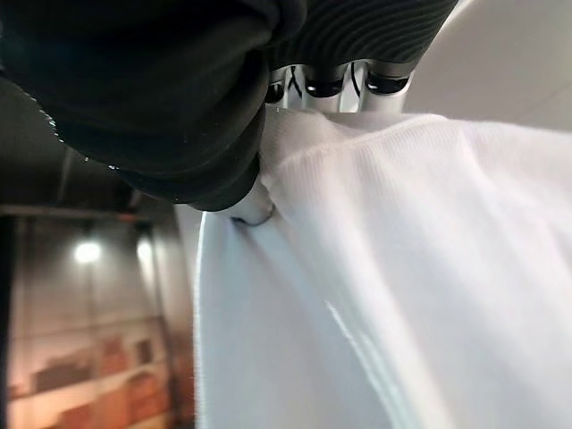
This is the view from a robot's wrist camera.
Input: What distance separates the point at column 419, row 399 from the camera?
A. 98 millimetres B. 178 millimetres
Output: A. 98 millimetres
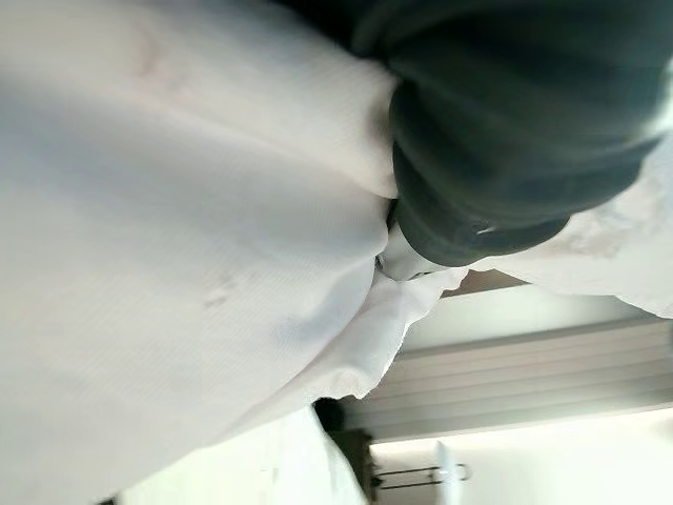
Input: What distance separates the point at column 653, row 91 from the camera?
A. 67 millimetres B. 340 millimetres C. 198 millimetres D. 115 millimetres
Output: A. 67 millimetres
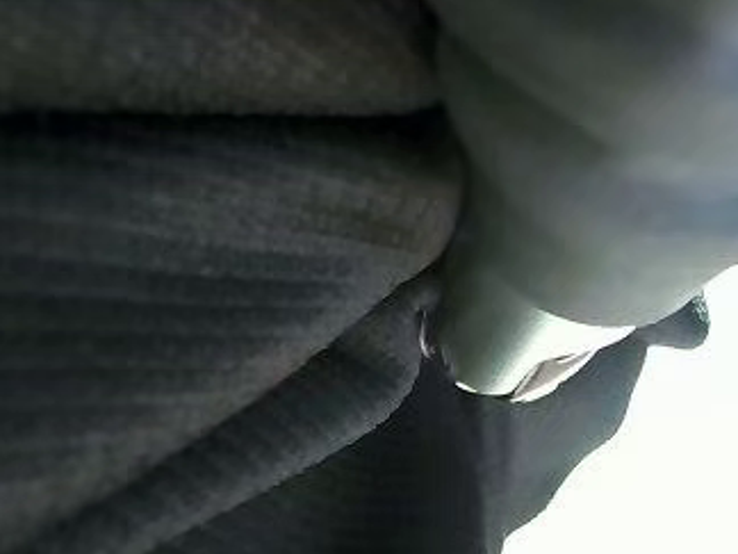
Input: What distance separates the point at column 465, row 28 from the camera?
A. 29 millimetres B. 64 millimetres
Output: B. 64 millimetres
